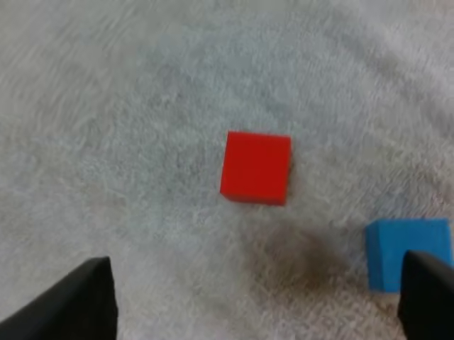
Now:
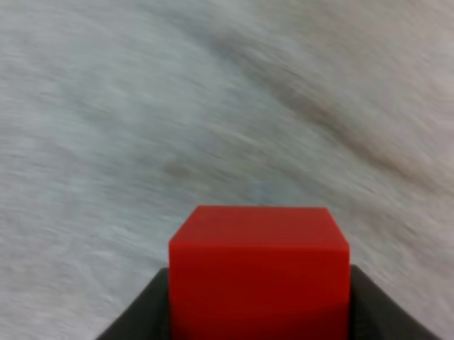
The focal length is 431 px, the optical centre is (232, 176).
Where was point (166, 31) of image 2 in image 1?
[337, 49]
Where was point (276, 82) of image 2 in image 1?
[420, 97]
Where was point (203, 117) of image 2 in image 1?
[355, 114]
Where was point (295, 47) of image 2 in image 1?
[439, 73]
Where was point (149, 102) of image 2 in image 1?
[314, 97]
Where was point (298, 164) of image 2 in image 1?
[431, 165]
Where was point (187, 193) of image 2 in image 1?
[331, 172]
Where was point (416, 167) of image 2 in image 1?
out of view
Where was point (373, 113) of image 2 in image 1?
out of view
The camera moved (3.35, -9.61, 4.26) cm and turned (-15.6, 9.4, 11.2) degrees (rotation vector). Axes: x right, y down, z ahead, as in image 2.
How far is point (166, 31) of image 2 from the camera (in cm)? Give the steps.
In image 1: (337, 49)
Lens distortion: small
Without the rotation = (337, 49) rotated by (15.6, -9.4, -11.2) degrees = (232, -102)
Shift in y = -102 - 31 = -133 px
Pixels from centre = -102 - 176 = -278 px
Depth = (focal length * move down - pixels from centre * move ahead) / shift = (431 * (-9.61) - (-278) * 4.26) / (-133) = (-4141.91 - (-1184.28)) / (-133) = -2957.63 / (-133) = 22.2 cm
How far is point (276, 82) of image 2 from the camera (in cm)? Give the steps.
In image 1: (420, 97)
Lens distortion: small
Without the rotation = (420, 97) rotated by (15.6, -9.4, -11.2) degrees = (324, -57)
Shift in y = -57 - 82 = -139 px
Pixels from centre = -57 - 176 = -233 px
Depth = (focal length * move down - pixels from centre * move ahead) / shift = (431 * (-9.61) - (-233) * 4.26) / (-139) = (-4141.91 - (-992.58)) / (-139) = -3149.33 / (-139) = 22.7 cm
